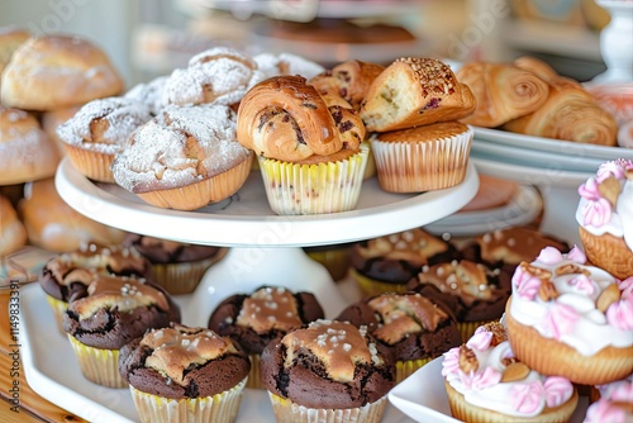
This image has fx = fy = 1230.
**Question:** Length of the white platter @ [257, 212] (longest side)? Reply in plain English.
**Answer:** Roughly 25.5 cm at its longest.

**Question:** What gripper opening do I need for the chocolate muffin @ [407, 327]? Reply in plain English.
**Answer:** 8.0 cm, roughly.

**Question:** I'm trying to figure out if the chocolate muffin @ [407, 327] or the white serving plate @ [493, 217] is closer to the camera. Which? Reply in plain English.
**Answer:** It's the chocolate muffin.

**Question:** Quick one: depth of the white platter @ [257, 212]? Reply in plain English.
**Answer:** Somewhere near 83.1 cm.

